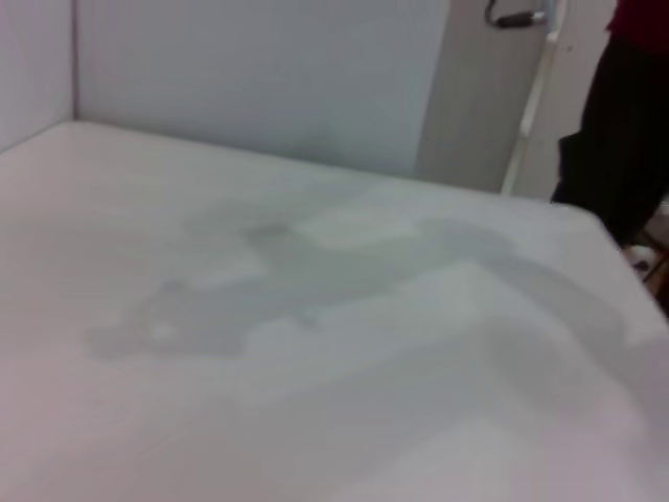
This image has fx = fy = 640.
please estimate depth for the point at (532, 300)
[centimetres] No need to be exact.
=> Maybe 49 centimetres.
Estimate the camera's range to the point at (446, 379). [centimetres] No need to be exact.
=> The camera is 38 centimetres from the point at (446, 379).
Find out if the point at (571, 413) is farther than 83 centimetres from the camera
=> no
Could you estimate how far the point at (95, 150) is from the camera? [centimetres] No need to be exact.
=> 63 centimetres or so.
